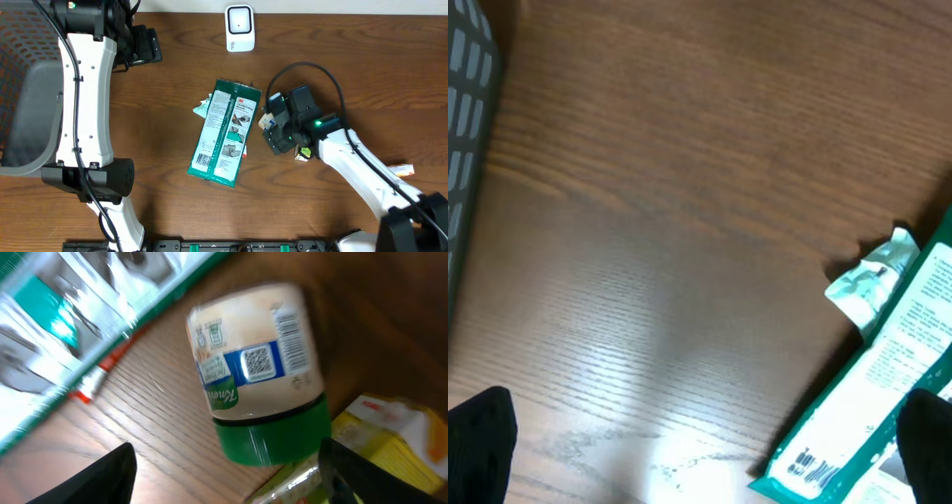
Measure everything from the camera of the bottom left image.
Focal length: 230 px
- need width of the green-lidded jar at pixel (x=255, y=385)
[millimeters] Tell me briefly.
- The span of the green-lidded jar at pixel (x=255, y=385) from edge to edge is 58 mm.
